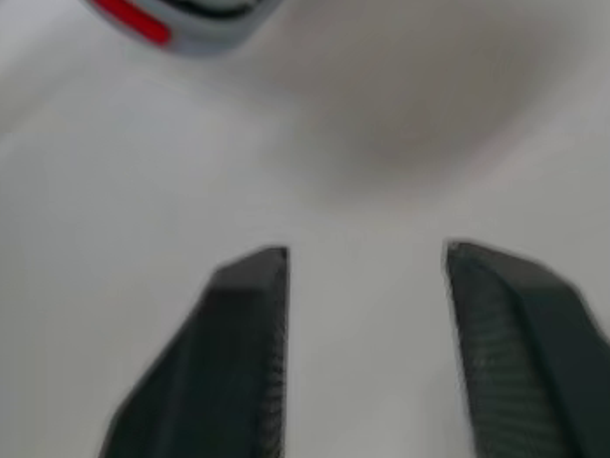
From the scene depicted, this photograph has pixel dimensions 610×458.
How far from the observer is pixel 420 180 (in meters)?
0.177

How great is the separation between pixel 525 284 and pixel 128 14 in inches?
3.14

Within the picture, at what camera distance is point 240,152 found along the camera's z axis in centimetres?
21.5

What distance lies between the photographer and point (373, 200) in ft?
0.590

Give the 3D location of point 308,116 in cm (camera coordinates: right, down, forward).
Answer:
(0.1, -3.5, 21.0)

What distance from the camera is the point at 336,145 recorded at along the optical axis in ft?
0.651

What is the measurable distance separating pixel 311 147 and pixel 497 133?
0.177ft

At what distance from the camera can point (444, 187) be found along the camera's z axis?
0.172m

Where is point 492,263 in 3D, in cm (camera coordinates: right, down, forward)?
(2.3, 0.4, 8.4)

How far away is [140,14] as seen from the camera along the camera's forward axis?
116 millimetres

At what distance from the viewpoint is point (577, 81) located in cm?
17.6

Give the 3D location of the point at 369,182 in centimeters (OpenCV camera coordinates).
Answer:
(1.7, -1.2, 18.4)

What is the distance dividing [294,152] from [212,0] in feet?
0.301

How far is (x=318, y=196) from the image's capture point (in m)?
0.190

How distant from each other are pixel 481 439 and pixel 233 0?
8.0 centimetres

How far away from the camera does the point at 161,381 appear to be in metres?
0.070
